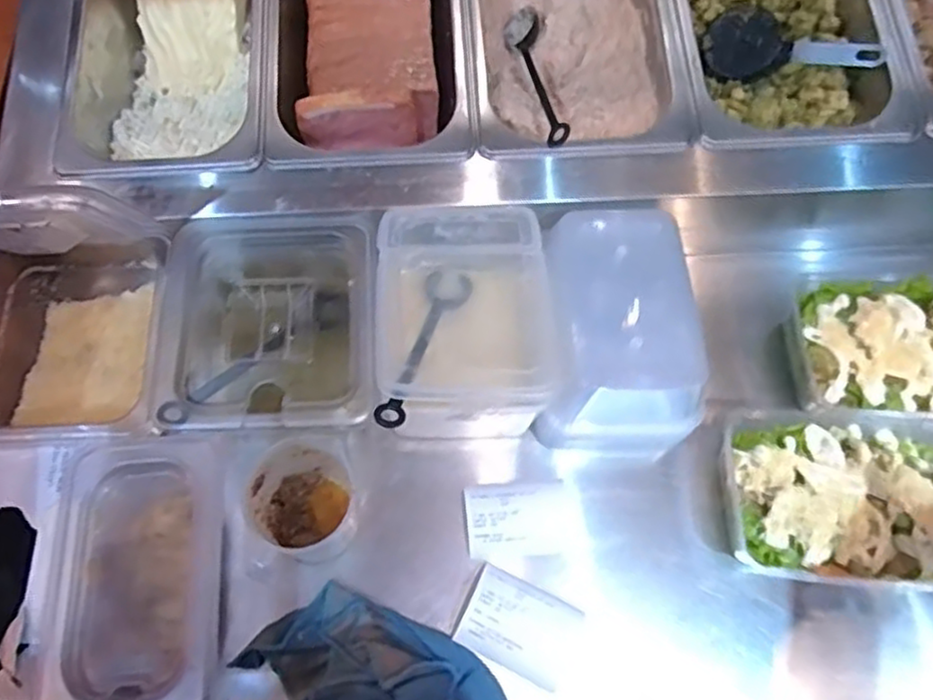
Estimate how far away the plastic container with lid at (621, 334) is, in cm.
54.0
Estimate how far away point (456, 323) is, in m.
0.500
